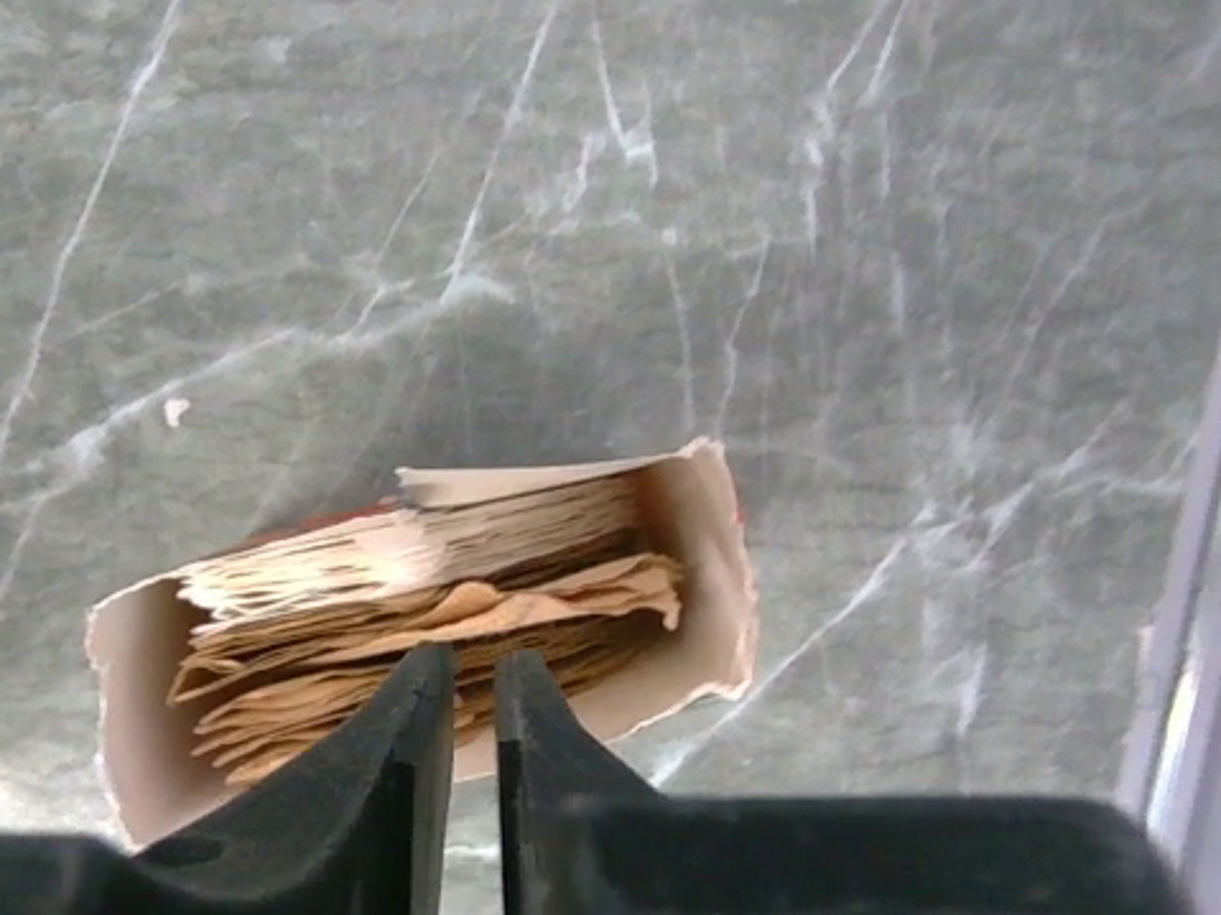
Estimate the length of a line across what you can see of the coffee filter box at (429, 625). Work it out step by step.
Physical span ~ 14.1 cm
Edges: (101, 690), (748, 562)
Apparent span = sqrt((748 - 101)**2 + (690 - 562)**2) = 660 px
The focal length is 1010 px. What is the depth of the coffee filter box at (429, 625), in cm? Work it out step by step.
Distance from the camera = focal length * physical span / apparent span = 1010 * 14.1 / 660 = 21.6 cm
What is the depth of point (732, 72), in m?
0.324
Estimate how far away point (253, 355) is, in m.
0.329
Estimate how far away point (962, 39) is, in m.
0.324
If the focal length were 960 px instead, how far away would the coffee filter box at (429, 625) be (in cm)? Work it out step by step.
Distance from the camera = focal length * physical span / apparent span = 960 * 14.1 / 660 = 20.5 cm
